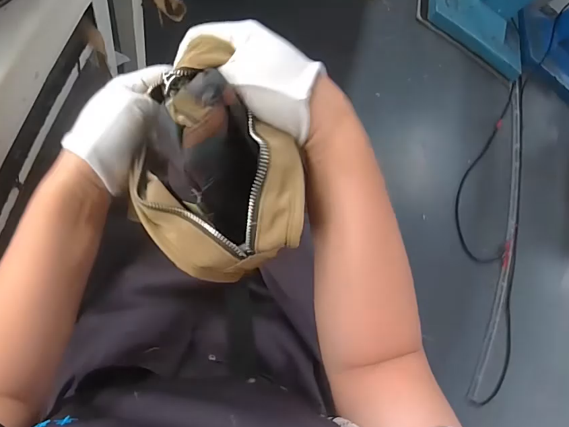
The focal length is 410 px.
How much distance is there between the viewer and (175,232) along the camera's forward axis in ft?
0.929

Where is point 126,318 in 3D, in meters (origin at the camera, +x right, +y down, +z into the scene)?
(-0.188, 0.129, 0.463)

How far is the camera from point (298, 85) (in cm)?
26.1

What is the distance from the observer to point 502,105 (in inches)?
69.08

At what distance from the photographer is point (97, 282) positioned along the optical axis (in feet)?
1.701

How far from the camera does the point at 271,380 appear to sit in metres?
0.461

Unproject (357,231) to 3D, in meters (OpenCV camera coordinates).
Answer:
(0.053, 0.012, 0.295)

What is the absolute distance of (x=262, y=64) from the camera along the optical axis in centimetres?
25.9

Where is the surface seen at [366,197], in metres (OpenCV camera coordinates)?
(0.059, -0.011, 0.293)

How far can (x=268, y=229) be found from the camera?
268 millimetres

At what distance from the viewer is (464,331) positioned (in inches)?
56.19

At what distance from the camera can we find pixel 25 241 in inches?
10.42
